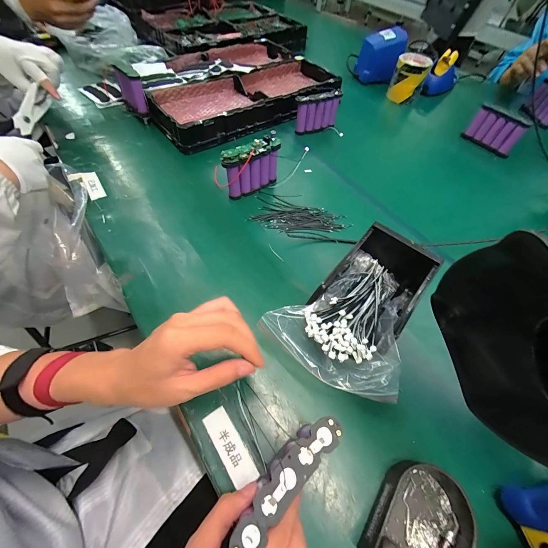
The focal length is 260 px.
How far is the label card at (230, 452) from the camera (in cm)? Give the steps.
Opposite edges: (212, 411), (248, 483)
Real span ≈ 8.7 cm
Span in pixels = √((248 - 212)² + (483 - 411)²) = 80 px
Distance = focal length × real span / span in pixels = 260 × 8.7 / 80 = 28.3 cm
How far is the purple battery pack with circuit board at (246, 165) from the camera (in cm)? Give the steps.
Opposite edges: (221, 166), (280, 143)
Real span ≈ 11.5 cm
Span in pixels = √((280 - 221)² + (166 - 143)²) = 63 px
Distance = focal length × real span / span in pixels = 260 × 11.5 / 63 = 47.5 cm
